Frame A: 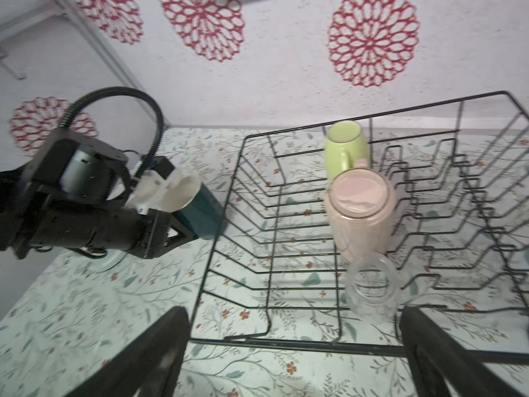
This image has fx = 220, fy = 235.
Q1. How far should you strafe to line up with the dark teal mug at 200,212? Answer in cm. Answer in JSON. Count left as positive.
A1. {"left_cm": 16}

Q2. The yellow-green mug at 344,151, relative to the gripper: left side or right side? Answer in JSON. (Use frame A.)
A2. {"result": "right"}

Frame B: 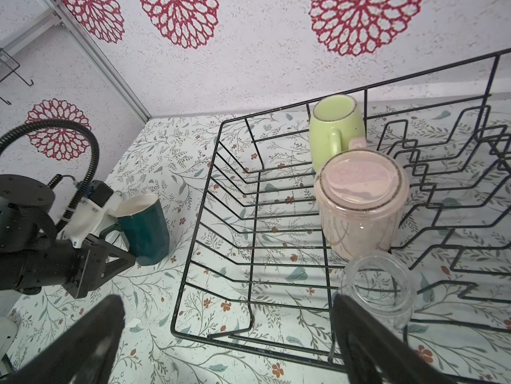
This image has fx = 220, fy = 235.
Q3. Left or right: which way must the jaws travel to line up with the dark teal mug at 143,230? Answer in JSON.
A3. {"result": "left"}

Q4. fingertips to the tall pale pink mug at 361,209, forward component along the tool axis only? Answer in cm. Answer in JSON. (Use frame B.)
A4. {"result_cm": 11}

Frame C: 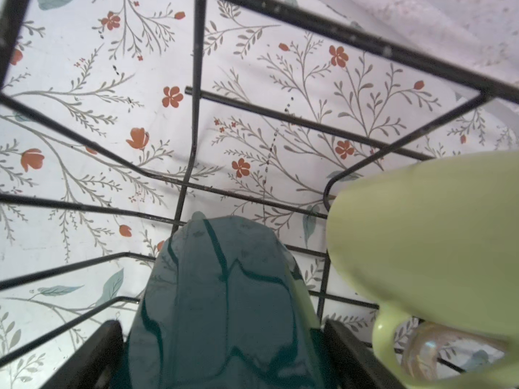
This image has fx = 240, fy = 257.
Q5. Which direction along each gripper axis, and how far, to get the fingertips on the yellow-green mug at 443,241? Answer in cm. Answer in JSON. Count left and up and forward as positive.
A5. {"left_cm": -9, "up_cm": 3, "forward_cm": 2}

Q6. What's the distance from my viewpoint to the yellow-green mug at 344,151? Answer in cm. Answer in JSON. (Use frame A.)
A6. {"result_cm": 35}

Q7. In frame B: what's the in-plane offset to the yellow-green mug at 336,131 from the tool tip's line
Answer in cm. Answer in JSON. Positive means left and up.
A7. {"left_cm": -15, "up_cm": 1}

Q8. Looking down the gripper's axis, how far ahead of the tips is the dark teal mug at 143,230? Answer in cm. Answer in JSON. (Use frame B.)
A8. {"result_cm": 24}

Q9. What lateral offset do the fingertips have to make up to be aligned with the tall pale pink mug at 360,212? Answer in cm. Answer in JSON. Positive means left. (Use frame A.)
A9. {"left_cm": -8}

